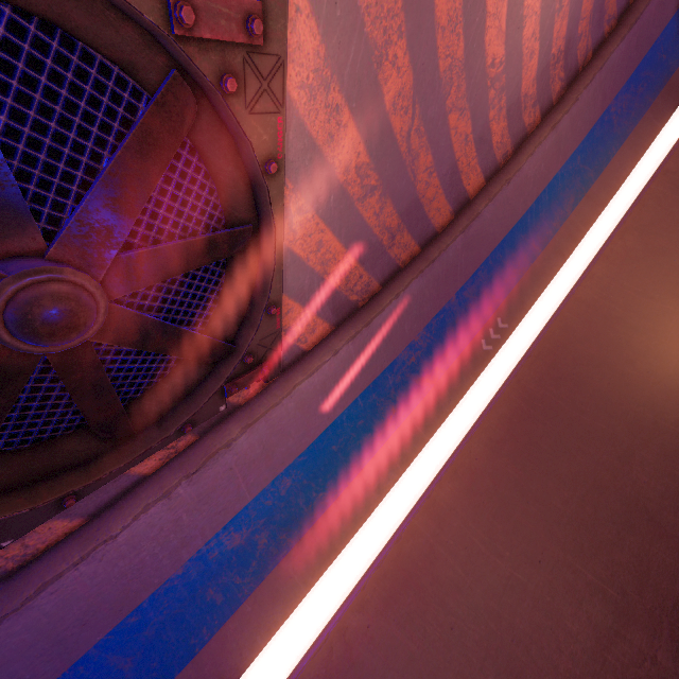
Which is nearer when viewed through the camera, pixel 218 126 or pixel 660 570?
pixel 218 126

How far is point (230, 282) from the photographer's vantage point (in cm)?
519

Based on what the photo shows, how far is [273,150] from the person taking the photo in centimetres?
384

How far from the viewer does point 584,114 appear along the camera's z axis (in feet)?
40.0

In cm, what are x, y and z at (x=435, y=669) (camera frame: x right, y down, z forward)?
(194, 667, 686)

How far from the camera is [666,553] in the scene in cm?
794

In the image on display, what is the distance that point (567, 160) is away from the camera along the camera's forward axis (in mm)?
12516

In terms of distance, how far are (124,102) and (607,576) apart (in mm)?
12057

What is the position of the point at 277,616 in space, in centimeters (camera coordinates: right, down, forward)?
(-129, 576, 705)

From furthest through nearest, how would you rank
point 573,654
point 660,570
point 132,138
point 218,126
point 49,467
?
point 660,570, point 573,654, point 49,467, point 218,126, point 132,138

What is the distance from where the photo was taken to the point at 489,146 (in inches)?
408

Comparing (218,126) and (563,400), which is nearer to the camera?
(218,126)

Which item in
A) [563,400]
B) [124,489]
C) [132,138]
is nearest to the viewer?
[132,138]

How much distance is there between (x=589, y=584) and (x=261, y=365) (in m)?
8.85

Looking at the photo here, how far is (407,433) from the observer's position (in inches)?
373

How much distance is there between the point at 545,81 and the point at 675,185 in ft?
22.1

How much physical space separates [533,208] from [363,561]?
12550mm

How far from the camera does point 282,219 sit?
4484mm

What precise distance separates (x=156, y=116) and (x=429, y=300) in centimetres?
821

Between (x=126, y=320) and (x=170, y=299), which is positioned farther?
(x=170, y=299)

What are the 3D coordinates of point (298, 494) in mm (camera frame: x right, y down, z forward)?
(-966, 3677, 8031)

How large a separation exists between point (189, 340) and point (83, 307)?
5.07ft

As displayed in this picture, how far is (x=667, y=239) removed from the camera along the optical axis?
12.1 meters
